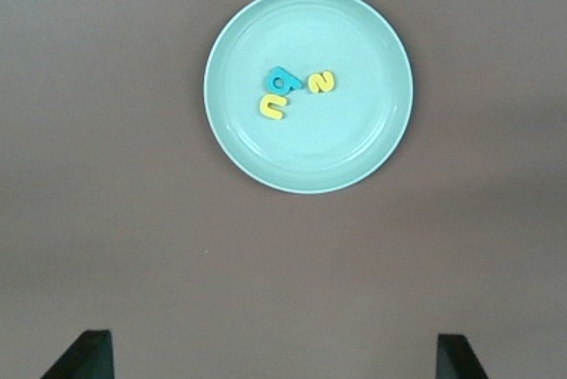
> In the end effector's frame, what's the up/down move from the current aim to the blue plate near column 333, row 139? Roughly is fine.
up by 0.02 metres
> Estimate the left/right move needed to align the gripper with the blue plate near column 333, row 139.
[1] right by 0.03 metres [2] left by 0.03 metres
1
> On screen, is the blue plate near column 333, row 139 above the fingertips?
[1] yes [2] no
1
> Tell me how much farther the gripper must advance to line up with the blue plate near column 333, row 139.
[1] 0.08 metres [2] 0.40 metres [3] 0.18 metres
2
